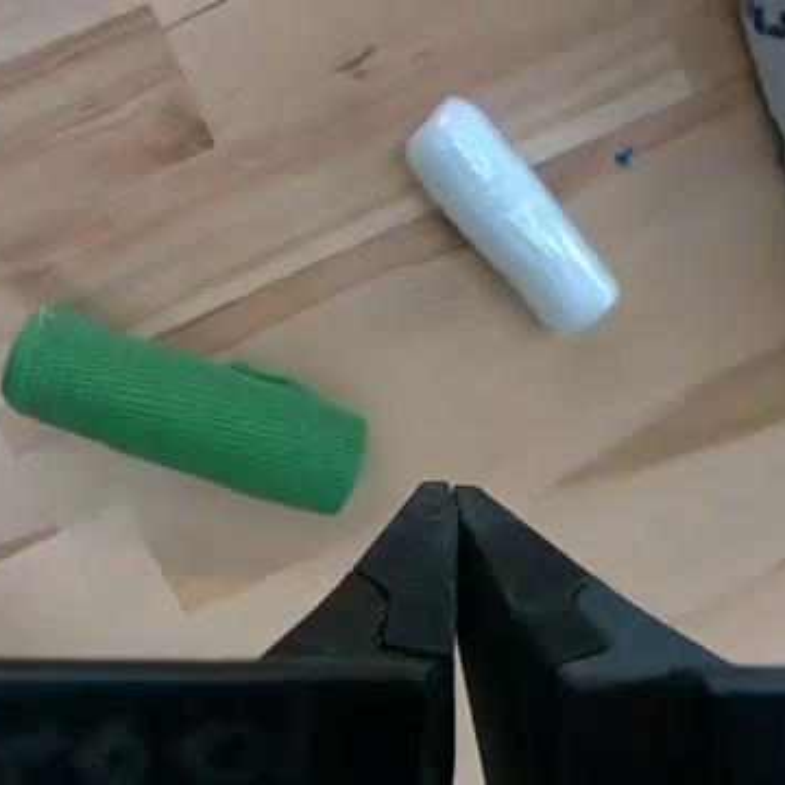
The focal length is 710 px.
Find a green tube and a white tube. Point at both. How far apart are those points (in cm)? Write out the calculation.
Green tube: at (182, 411), depth ≈ 20.0 cm
White tube: at (513, 214), depth ≈ 20.9 cm
Difference across the image ≈ 11.2 cm
Depth difference = 20.9 - 20.0 = 0.9 cm
Straight-line distance = √(difference across the image² + depth difference²) = √(11.2² + 0.9²) = 11.2 cm
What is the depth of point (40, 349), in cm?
18.9
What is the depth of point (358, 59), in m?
0.22
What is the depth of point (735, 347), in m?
0.25
